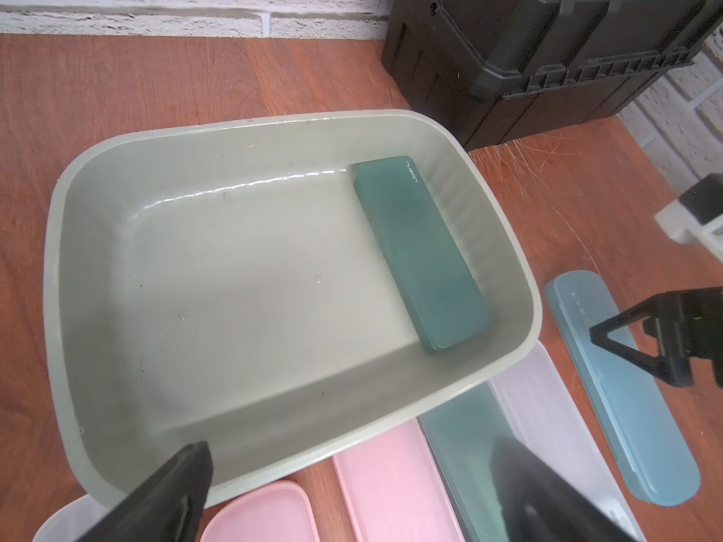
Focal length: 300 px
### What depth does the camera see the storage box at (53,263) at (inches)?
That's 7.7 inches.

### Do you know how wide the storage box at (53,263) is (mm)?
I'd say 355 millimetres.

